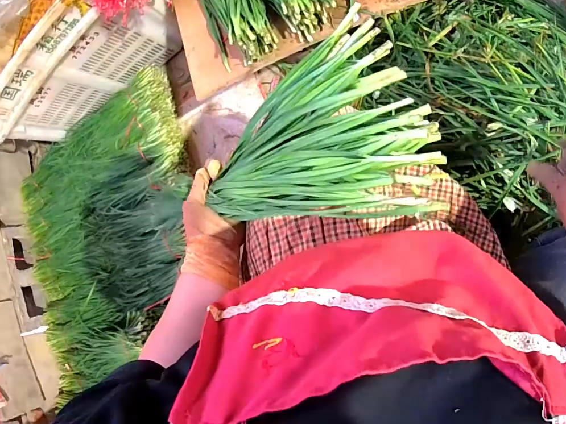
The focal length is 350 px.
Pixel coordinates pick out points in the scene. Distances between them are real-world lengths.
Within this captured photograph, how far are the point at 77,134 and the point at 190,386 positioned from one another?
3.460ft

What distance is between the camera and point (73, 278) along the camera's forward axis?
99.5 cm

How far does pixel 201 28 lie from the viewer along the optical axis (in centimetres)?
59.0

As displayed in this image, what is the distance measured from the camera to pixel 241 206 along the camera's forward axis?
0.360 meters

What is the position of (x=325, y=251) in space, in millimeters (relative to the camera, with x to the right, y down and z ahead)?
(29, 27, 238)

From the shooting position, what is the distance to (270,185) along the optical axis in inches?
12.97

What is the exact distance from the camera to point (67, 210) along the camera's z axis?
99.4 cm

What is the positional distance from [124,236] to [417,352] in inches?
35.88

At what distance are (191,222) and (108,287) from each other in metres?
0.749

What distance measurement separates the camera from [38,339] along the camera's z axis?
0.966 m

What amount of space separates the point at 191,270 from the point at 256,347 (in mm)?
225

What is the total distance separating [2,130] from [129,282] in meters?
0.584

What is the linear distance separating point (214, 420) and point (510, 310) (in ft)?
0.570

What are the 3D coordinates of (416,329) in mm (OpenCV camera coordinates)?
(62, 53, 146)

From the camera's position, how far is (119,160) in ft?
2.913

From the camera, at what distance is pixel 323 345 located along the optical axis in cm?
16.9

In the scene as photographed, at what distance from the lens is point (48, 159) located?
0.996 meters

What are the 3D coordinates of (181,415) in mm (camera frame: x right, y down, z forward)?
(-46, 95, 138)
